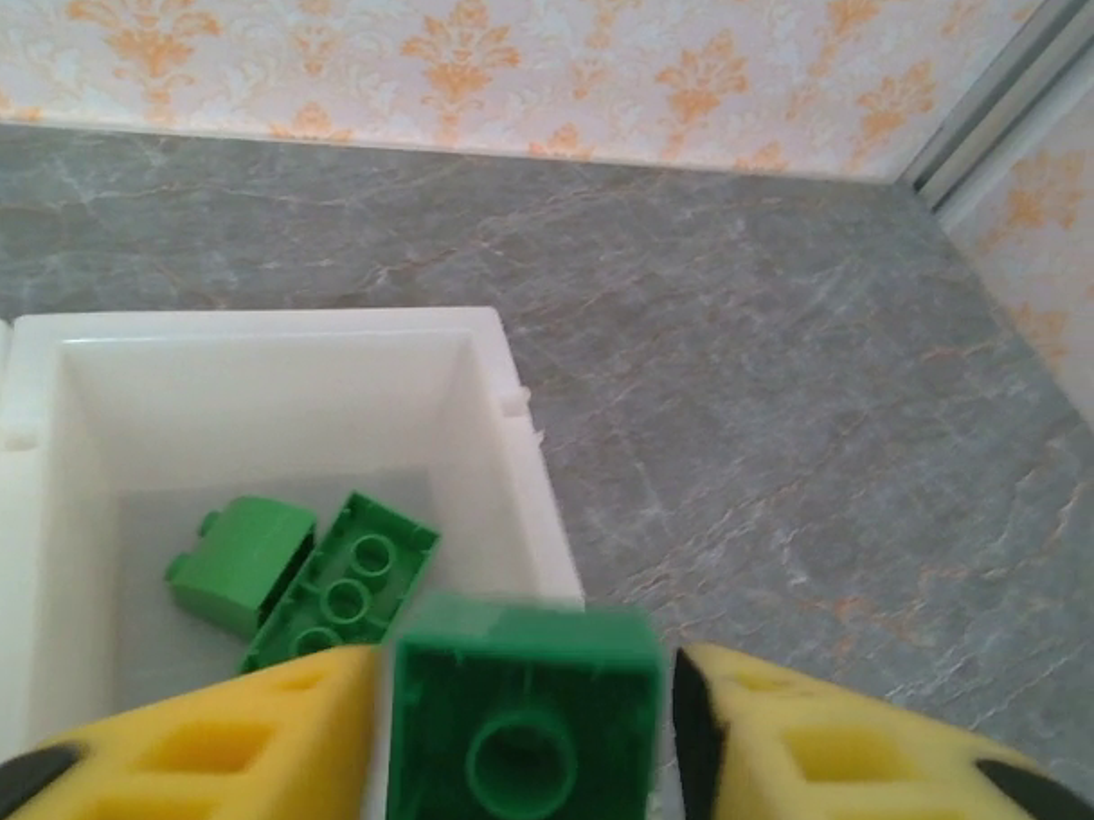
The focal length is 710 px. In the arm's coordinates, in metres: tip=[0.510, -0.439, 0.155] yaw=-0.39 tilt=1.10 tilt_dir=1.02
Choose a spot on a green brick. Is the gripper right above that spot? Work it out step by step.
Green brick: at (519, 682)
Spot straight below the gripper: (518, 686)
Gap right in the picture ≈ -0.004 m
Gap up in the picture ≈ -0.004 m
Picture right, in the arm's axes = (cos(yaw), sin(yaw)) = (cos(-0.39), sin(-0.39)) = (0.925, -0.380)
Picture up, in the arm's axes = (-sin(yaw), cos(yaw)) = (0.380, 0.925)
Move = gap right × picture right + gap up × picture up = -0.004 × (0.925, -0.380) + (-0.004) × (0.380, 0.925) = (-0.005, -0.002) m
Goal = tip + move = (0.510, -0.439) + (-0.005, -0.002) = (0.505, -0.441) m
Length of the move = √((-0.005)² + (-0.002)²) = 0.005 m
Lined up (within 0.02 m)? 0.005 < 0.02, so yes
